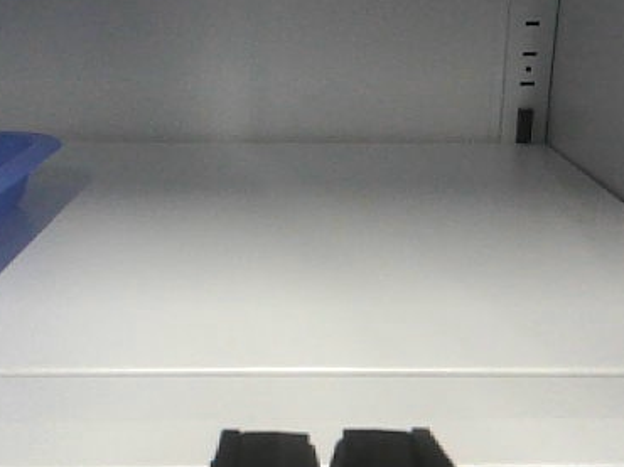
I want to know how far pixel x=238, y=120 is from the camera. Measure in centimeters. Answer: Roughly 58 cm from the viewpoint.
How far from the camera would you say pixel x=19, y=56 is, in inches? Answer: Roughly 22 in.
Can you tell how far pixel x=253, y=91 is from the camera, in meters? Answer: It's 0.57 m away.
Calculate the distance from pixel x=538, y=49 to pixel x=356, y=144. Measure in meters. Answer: Roughly 0.13 m.
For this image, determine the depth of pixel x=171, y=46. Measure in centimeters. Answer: Close to 56 cm.
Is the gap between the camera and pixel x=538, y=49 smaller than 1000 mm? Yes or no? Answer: yes
